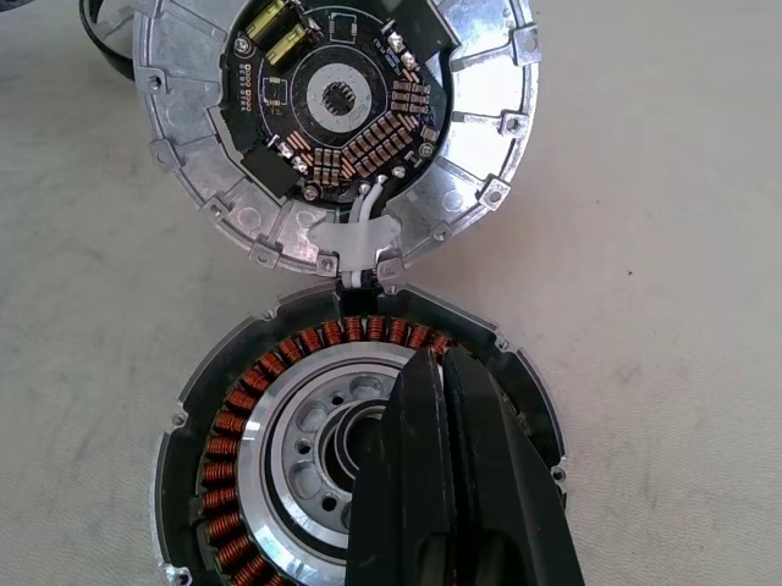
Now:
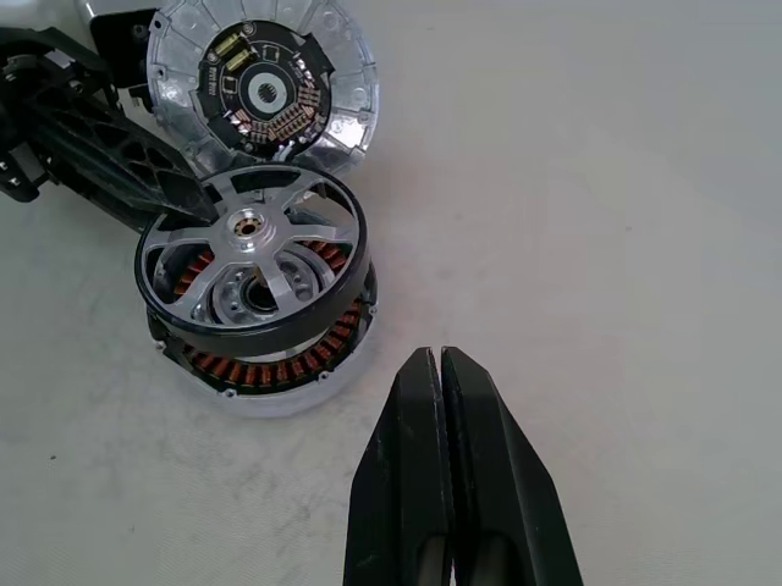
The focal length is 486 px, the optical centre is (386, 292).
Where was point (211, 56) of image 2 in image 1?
[241, 44]
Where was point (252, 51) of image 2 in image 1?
[310, 28]
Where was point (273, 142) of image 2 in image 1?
[350, 180]
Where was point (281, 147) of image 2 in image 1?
[365, 187]
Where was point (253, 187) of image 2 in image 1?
moved
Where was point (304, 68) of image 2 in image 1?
[402, 49]
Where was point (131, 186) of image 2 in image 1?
moved
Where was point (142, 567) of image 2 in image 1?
out of view
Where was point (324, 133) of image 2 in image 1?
[437, 159]
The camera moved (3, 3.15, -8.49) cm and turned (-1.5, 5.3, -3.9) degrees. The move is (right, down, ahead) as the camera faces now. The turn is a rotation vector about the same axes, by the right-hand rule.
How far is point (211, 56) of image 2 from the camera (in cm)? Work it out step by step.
In image 1: (241, 44)
Lens distortion: small
Without the rotation = (241, 44) rotated by (1.5, -5.3, 3.9) degrees = (207, 8)
Disparity in y = 8 - 56 = -48 px
Pixels from centre = 8 - 292 = -284 px
Depth = (focal length * move down - pixels from centre * move ahead) / disparity = (486 * 3.15 - (-284) * (-8.49)) / (-48) = (1530.9 - 2411.16) / (-48) = -880.26 / (-48) = 18.3 cm
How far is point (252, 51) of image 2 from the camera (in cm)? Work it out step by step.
In image 1: (310, 28)
Lens distortion: small
Without the rotation = (310, 28) rotated by (1.5, -5.3, 3.9) degrees = (281, 0)
Disparity in y = 0 - 51 = -51 px
Pixels from centre = 0 - 292 = -292 px
Depth = (focal length * move down - pixels from centre * move ahead) / disparity = (486 * 3.15 - (-292) * (-8.49)) / (-51) = (1530.9 - 2479.08) / (-51) = -948.18 / (-51) = 18.6 cm
